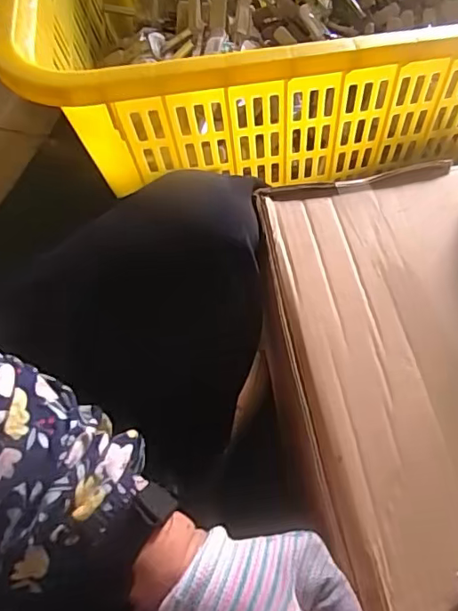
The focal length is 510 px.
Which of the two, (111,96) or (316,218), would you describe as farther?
(111,96)

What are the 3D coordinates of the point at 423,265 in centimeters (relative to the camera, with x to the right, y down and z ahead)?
(15.8, -3.5, 39.1)

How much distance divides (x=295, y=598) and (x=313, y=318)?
0.165 metres

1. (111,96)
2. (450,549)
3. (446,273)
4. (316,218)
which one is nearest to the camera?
(450,549)

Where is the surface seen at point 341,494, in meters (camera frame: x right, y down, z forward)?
(0.072, 0.109, 0.330)

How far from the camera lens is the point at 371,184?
433mm

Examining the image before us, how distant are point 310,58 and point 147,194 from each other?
0.698ft

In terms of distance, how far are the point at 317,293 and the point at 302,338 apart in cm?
3.8

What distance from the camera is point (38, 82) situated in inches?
18.19

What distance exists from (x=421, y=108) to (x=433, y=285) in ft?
1.058

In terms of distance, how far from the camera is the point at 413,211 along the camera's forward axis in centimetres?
41.6

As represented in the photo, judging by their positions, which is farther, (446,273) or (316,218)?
(316,218)

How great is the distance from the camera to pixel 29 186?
90.8 cm

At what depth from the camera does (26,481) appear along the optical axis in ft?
1.030

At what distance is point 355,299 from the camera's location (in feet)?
1.259

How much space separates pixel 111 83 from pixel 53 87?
0.049 meters

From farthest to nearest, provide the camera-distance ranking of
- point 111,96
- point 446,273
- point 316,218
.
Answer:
point 111,96 → point 316,218 → point 446,273

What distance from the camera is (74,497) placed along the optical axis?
0.310m

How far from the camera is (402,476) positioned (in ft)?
1.074

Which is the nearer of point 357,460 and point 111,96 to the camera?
point 357,460

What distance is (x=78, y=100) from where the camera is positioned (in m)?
0.468

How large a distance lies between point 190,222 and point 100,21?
618 millimetres

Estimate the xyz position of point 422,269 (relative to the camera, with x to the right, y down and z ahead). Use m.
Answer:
(0.157, -0.032, 0.390)
